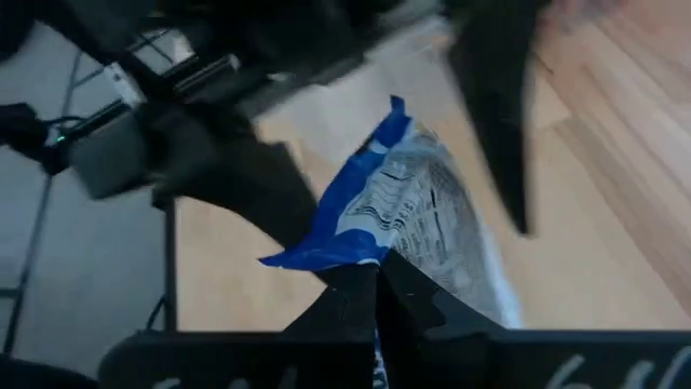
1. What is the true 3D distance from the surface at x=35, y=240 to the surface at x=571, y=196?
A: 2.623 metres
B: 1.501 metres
A
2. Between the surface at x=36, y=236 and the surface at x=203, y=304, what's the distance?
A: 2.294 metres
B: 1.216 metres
A
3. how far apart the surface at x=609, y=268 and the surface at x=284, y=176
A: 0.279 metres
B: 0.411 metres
A
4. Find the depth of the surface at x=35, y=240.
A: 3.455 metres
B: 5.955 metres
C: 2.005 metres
C
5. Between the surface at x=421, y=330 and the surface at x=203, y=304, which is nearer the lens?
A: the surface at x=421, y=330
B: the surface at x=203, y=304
A
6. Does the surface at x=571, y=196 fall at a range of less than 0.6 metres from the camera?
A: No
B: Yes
B
